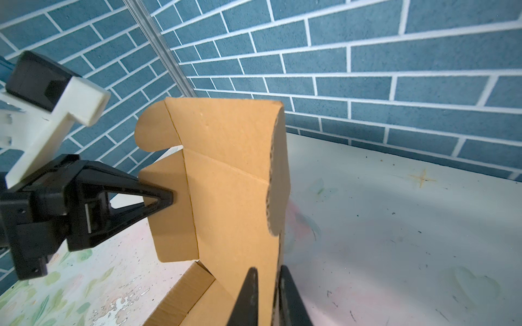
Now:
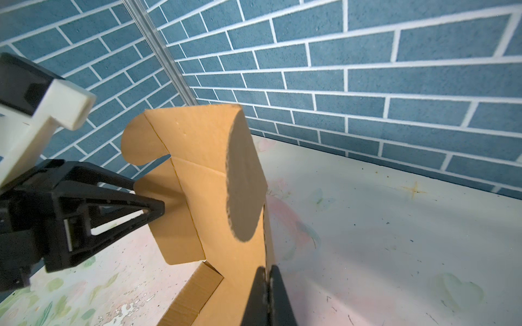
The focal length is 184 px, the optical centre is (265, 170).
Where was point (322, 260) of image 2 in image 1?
[323, 252]
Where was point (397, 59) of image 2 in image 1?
[406, 31]
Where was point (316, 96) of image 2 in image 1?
[317, 79]
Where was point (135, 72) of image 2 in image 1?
[130, 61]
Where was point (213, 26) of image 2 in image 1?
[207, 7]
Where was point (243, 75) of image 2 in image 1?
[240, 60]
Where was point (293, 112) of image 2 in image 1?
[292, 99]
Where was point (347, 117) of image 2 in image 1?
[350, 101]
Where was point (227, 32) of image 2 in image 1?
[222, 12]
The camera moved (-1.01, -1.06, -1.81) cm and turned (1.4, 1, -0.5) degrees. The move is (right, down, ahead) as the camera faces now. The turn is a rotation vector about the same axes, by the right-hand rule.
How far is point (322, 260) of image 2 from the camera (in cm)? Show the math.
Same point in image 1: (323, 252)
Lens distortion: small, but non-square pixels can throw off triangulation
Estimated depth ≈ 27.9 cm
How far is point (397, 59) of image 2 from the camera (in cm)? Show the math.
Same point in image 1: (406, 31)
Lens distortion: small, but non-square pixels can throw off triangulation
Estimated depth ≈ 24.2 cm
